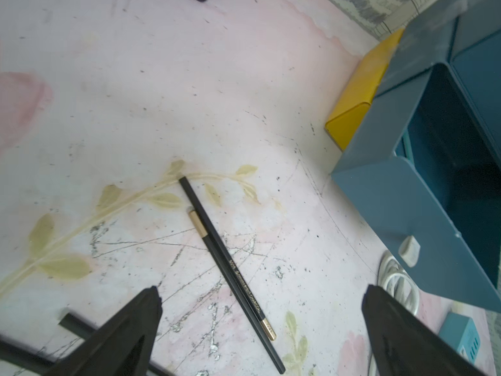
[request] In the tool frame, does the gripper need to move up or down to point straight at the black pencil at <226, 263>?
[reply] down
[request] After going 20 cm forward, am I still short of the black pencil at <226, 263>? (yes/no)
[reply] no
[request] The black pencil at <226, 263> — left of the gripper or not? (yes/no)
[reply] yes
